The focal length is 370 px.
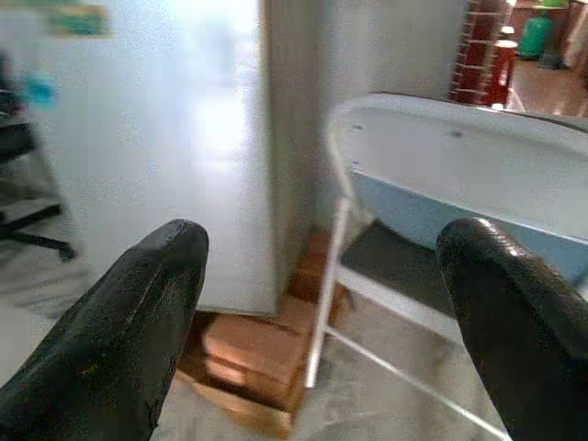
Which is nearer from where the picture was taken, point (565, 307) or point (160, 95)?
point (565, 307)

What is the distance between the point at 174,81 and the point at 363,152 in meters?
0.302

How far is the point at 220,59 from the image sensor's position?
20.44 inches

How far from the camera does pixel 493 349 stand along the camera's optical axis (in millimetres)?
76

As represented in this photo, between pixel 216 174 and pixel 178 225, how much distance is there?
1.793 feet

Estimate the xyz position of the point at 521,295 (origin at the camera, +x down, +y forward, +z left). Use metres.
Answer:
(0.014, 0.067, -0.041)

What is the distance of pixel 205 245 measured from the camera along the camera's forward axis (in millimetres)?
99

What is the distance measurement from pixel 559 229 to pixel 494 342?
47.9 centimetres

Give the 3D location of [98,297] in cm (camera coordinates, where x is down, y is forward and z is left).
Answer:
(1.4, 6.4, 3.4)

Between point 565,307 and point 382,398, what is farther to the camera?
point 382,398

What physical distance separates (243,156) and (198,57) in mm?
159

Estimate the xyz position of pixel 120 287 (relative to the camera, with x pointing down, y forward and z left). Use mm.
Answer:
(13, 66, 31)

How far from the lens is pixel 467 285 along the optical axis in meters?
0.086

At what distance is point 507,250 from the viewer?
0.077m

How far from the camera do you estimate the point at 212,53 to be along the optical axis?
51.7cm

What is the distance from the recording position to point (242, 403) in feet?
2.545

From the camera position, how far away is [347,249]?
0.686 meters

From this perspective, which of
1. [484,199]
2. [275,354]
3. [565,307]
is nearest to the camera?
[565,307]

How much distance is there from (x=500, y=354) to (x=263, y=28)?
51.5cm

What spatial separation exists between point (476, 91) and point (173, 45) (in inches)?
24.19

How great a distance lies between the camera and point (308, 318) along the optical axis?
814 millimetres

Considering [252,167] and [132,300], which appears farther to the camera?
[252,167]

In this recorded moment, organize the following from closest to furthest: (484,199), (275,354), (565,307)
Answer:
1. (565,307)
2. (484,199)
3. (275,354)
